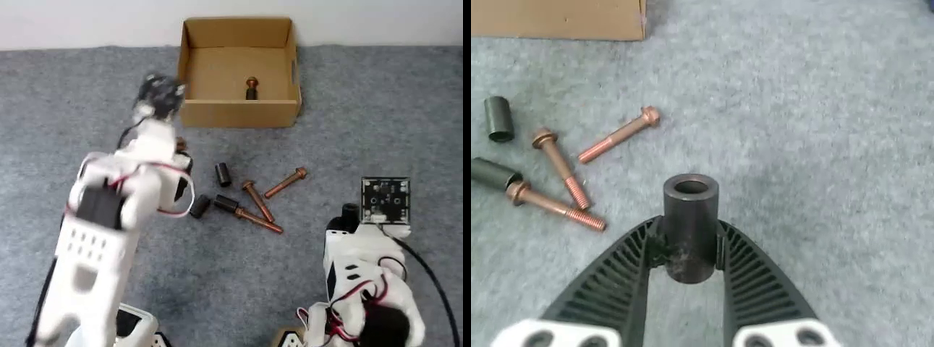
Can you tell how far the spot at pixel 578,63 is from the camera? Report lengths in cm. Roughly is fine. 31 cm
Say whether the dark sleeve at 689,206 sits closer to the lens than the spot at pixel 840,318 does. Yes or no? Yes
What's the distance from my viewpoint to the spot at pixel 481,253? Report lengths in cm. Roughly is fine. 24 cm
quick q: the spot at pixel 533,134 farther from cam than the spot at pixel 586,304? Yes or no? Yes
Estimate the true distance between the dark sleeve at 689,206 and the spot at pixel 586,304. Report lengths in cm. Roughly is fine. 4 cm
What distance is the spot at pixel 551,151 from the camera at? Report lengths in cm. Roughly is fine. 26 cm
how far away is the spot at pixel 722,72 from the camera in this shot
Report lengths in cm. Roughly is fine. 32 cm
